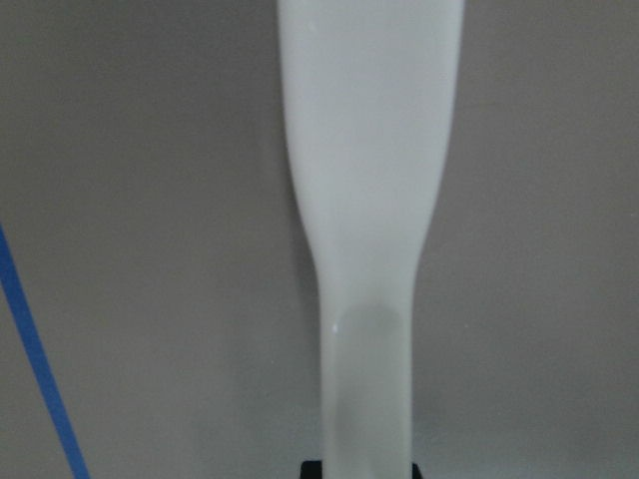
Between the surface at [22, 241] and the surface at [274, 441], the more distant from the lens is the surface at [274, 441].
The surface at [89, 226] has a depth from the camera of 8.8 inches.
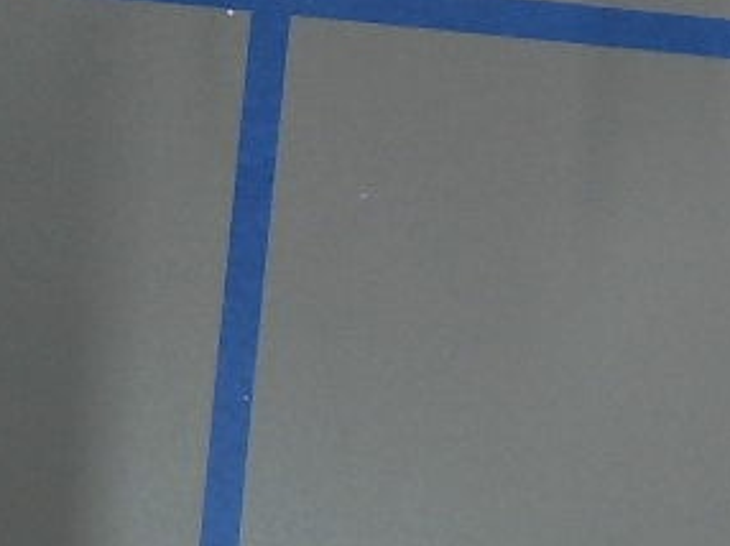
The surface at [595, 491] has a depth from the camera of 12.2 inches.
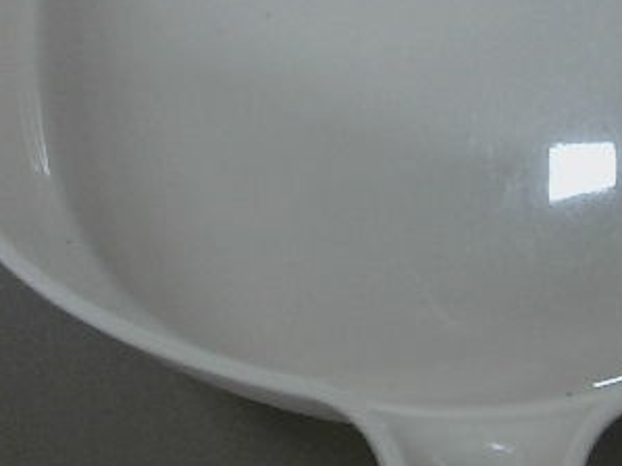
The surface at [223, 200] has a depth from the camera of 9.8 inches.
